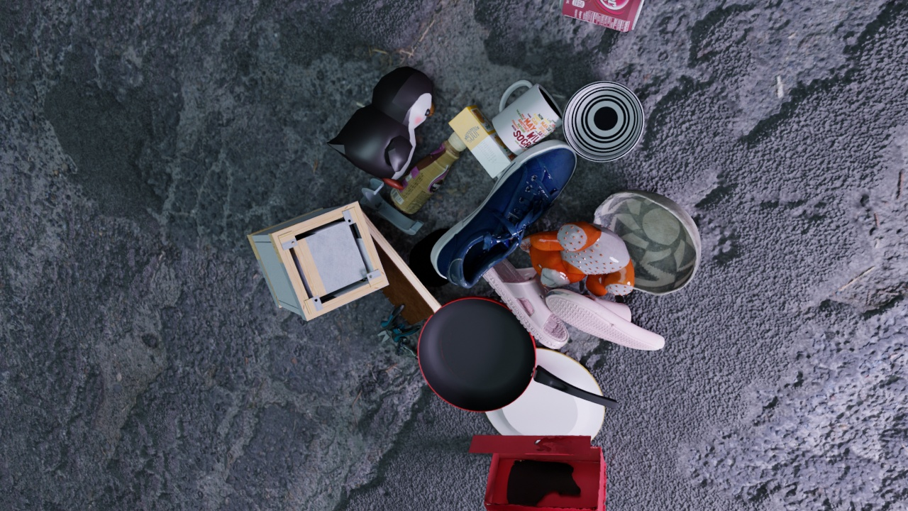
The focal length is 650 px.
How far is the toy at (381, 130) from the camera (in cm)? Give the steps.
Opposite edges: (430, 79), (358, 168)
Real size across the view ≈ 18.8 cm
Size in the image = √((430 - 358)² + (168 - 79)²) = 114 px
Distance from the camera = focal length × real size / size in the image = 650 × 18.8 / 114 = 107.2 cm
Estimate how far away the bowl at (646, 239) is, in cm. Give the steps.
Opposite edges: (619, 192), (680, 289)
Real size across the view ≈ 17.9 cm
Size in the image = √((680 - 619)² + (289 - 192)²) = 115 px
Distance from the camera = focal length × real size / size in the image = 650 × 17.9 / 115 = 101.2 cm
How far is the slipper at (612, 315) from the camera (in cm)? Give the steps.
Opposite edges: (545, 300), (665, 340)
Real size across the view ≈ 20.6 cm
Size in the image = √((665 - 545)² + (340 - 300)²) = 126 px
Distance from the camera = focal length × real size / size in the image = 650 × 20.6 / 126 = 106.3 cm
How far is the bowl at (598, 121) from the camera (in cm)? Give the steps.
Opposite edges: (562, 121), (644, 121)
Real size across the view ≈ 12.7 cm
Size in the image = 644 - 562 = 82 px
Distance from the camera = focal length × real size / size in the image = 650 × 12.7 / 82 = 100.7 cm
